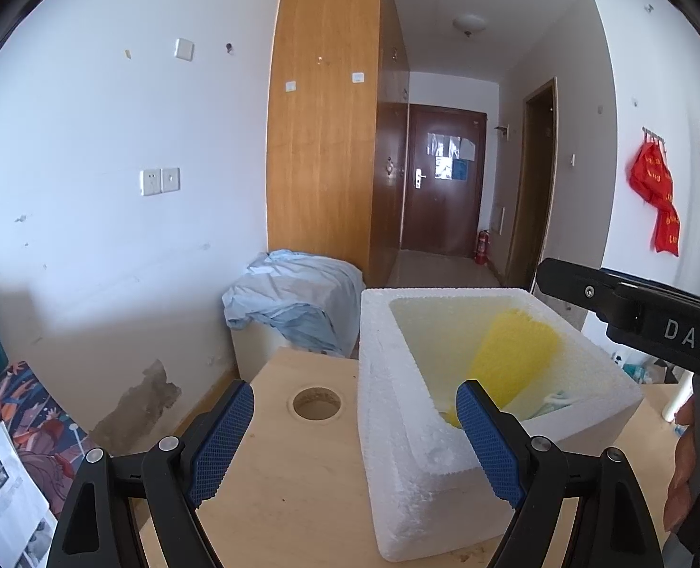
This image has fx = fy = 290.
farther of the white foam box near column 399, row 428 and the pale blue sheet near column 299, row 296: the pale blue sheet
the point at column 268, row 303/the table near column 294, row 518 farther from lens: the point at column 268, row 303
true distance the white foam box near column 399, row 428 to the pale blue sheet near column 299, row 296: 107 centimetres
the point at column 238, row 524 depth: 17 centimetres
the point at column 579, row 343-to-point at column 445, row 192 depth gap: 338 centimetres
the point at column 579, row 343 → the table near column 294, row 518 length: 28 centimetres
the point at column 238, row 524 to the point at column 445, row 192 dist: 391 centimetres
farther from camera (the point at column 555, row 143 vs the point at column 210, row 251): the point at column 555, row 143
